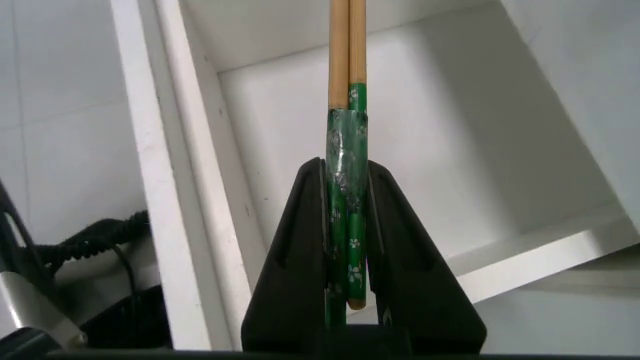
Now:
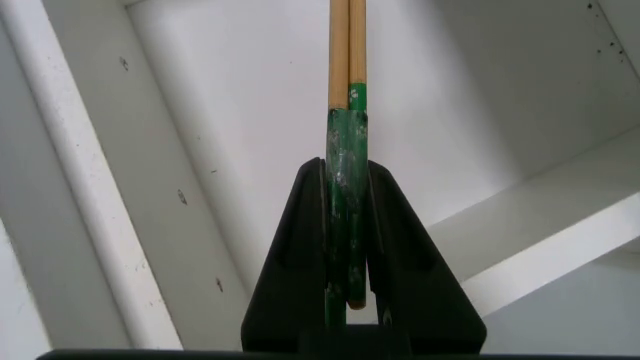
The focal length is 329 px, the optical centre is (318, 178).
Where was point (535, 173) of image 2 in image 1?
[529, 228]
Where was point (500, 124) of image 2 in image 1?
[499, 185]
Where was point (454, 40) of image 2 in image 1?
[464, 117]
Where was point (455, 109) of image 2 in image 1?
[462, 170]
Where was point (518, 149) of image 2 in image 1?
[514, 206]
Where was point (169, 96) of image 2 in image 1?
[240, 139]
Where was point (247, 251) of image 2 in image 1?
hidden
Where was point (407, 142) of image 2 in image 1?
[422, 192]
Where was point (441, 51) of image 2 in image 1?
[453, 124]
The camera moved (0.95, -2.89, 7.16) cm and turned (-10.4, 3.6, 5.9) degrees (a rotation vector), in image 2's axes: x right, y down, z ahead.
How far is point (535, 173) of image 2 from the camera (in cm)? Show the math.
Match in image 1: (529, 228)
Lens distortion: small
Without the rotation = (529, 228) rotated by (10.4, -3.6, -5.9) degrees = (501, 147)
Disparity in x = 501 − 535 = -34 px
Pixels from centre = 501 − 318 = 183 px
Depth = (focal length × move right − pixels from centre × move ahead) / disparity = (329 × 0.95 − 183 × 7.16) / (-34) = (312.55 − 1310.28) / (-34) = -997.73 / (-34) = 29.3 cm
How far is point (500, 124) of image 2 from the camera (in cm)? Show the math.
Match in image 1: (499, 185)
Lens distortion: small
Without the rotation = (499, 185) rotated by (10.4, -3.6, -5.9) degrees = (473, 108)
Disparity in x = 473 − 500 = -27 px
Pixels from centre = 473 − 318 = 155 px
Depth = (focal length × move right − pixels from centre × move ahead) / disparity = (329 × 0.95 − 155 × 7.16) / (-27) = (312.55 − 1109.8) / (-27) = -797.25 / (-27) = 29.5 cm
